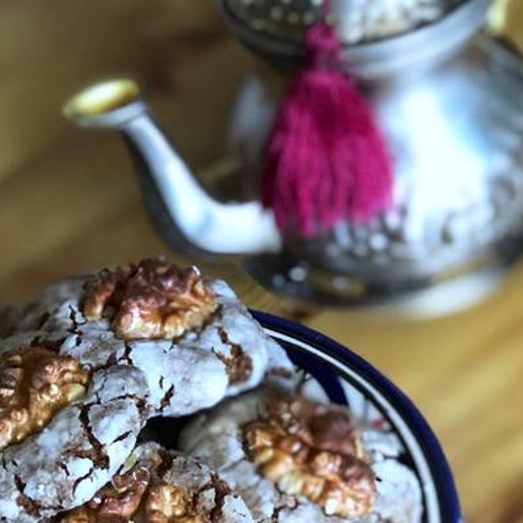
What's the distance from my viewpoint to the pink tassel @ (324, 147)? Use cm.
Roughly 46.1 cm from the viewpoint.
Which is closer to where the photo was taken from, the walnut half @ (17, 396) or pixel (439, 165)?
Should be the walnut half @ (17, 396).
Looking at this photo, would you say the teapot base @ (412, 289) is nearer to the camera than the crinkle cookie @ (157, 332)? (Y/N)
N
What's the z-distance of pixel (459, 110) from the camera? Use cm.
Approximately 47.6 cm.
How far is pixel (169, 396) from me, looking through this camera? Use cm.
That's 34.0 cm.
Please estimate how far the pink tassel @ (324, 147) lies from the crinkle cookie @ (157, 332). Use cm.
Just about 13.5 cm.
